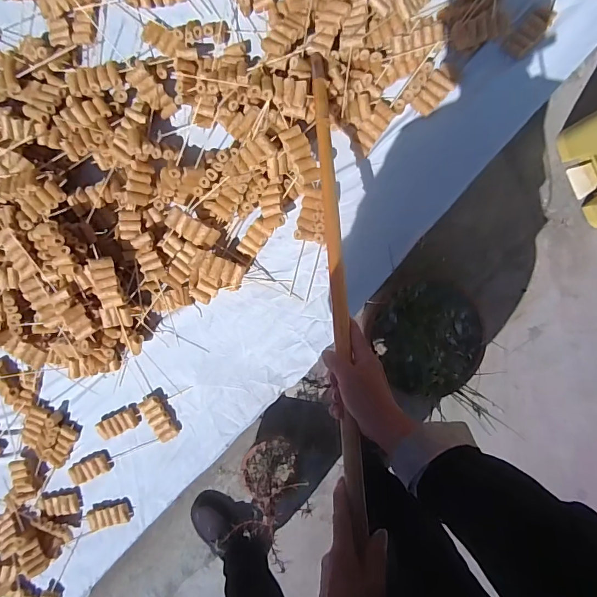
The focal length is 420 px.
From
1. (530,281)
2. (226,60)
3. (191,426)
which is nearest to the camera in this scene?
(226,60)

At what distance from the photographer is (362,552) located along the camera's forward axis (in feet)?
1.402

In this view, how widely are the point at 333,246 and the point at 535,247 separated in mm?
776

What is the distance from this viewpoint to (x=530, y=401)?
43.53 inches

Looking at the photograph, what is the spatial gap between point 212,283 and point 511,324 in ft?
2.656

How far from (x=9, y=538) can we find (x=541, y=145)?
1.550m

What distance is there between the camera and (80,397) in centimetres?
87.4

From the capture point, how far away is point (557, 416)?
3.658ft

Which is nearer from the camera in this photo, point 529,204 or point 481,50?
point 481,50

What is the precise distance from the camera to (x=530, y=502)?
1.235 ft

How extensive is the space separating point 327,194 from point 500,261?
2.236 ft

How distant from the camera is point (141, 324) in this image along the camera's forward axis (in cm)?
82.9

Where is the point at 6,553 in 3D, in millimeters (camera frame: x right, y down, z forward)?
(-611, 533, 872)

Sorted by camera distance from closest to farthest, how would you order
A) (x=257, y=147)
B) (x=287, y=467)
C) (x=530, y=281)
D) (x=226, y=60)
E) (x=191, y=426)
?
1. (x=257, y=147)
2. (x=226, y=60)
3. (x=191, y=426)
4. (x=287, y=467)
5. (x=530, y=281)

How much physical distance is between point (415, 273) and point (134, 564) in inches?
40.78

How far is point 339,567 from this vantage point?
41.8 centimetres

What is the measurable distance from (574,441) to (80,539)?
1234mm

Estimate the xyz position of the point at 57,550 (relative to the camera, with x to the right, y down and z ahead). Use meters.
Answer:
(-0.524, 0.549, 0.909)

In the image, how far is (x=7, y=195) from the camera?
739mm

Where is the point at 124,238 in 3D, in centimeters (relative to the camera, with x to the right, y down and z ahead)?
(-32.6, -11.3, 78.2)

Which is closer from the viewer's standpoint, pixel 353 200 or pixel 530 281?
pixel 353 200

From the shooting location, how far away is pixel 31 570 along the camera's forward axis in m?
0.881

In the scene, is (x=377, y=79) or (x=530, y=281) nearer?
(x=377, y=79)
